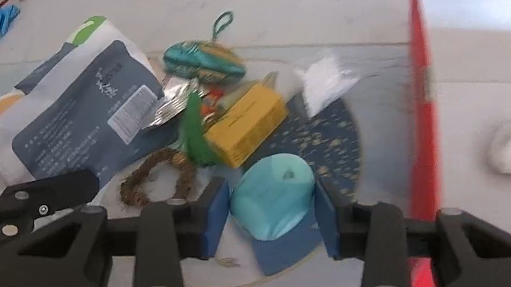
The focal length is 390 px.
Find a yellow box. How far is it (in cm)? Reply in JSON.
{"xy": [257, 114], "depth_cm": 33.3}
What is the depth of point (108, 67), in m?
0.19
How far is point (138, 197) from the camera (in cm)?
32.9
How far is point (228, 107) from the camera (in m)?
0.35
